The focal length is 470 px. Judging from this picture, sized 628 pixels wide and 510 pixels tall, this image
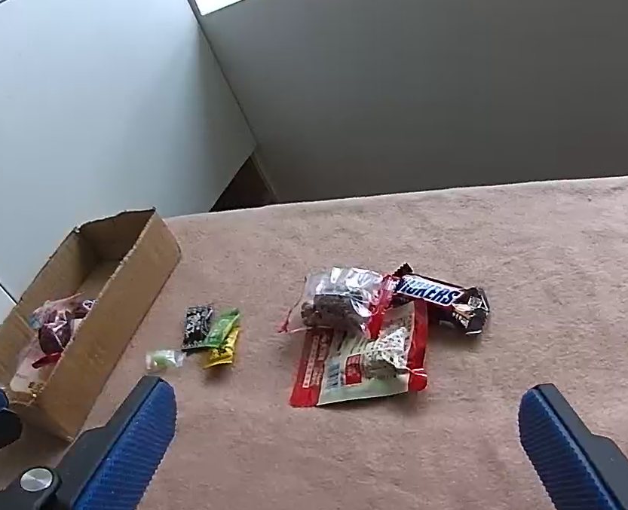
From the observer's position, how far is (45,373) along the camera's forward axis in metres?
0.38

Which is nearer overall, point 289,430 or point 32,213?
point 289,430

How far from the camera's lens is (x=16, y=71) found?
50.2 cm

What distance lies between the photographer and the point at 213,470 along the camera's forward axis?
0.29 m

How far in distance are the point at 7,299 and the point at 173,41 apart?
21.69 inches

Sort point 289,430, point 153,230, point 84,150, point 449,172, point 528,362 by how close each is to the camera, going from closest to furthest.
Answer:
point 528,362 < point 289,430 < point 153,230 < point 84,150 < point 449,172

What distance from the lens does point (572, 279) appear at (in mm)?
297

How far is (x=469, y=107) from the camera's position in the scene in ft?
2.58

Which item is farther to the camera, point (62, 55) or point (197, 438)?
point (62, 55)

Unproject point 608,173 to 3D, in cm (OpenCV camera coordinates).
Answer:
(57.0, -16.0, 76.2)

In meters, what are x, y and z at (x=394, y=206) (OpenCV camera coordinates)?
(0.077, -0.047, 0.440)

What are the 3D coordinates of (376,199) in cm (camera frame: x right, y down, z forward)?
(6.2, -5.6, 45.9)

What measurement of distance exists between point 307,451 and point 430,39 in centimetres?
69.9

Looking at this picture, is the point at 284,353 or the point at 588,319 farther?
the point at 284,353

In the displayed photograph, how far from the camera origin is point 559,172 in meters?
0.81

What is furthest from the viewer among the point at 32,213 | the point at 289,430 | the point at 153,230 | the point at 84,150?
the point at 84,150

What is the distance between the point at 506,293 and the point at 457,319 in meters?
0.05

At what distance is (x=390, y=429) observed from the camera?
0.891 feet

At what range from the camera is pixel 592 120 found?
0.71m

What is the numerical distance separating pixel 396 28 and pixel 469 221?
19.82 inches

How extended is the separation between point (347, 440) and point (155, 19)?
778mm

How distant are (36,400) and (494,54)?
0.81m

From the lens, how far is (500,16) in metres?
0.65
